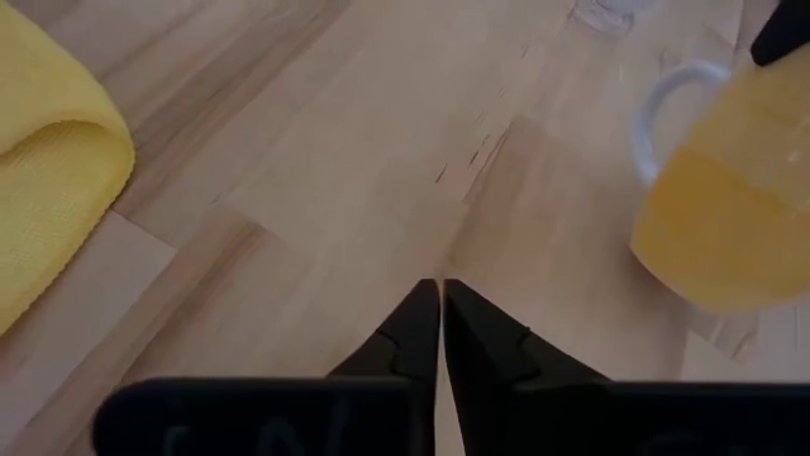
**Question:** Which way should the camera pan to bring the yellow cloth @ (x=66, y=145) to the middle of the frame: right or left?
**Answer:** left

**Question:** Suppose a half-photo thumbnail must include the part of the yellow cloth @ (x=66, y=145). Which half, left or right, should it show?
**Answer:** left

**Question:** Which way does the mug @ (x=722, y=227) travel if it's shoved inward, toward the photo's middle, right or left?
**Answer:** left

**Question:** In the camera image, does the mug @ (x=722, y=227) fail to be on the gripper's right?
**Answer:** no

